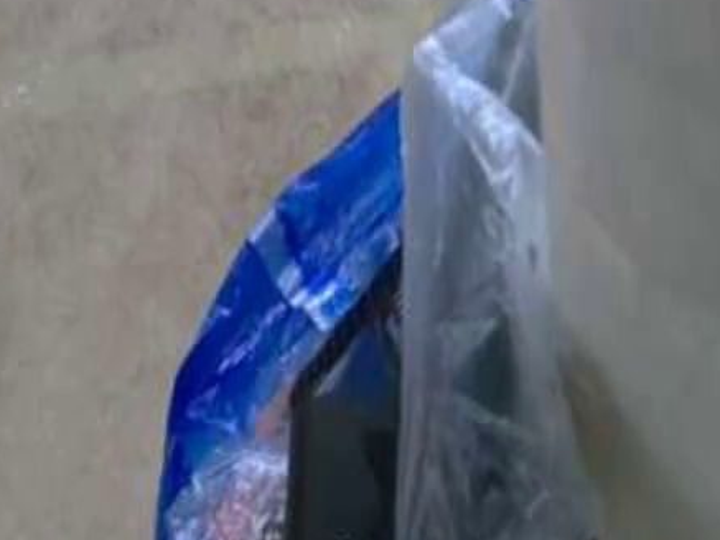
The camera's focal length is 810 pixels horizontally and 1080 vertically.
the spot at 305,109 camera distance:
74.2 cm.
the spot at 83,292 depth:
58.0 cm.
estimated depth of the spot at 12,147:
62.7 cm.
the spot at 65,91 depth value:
67.0 cm.
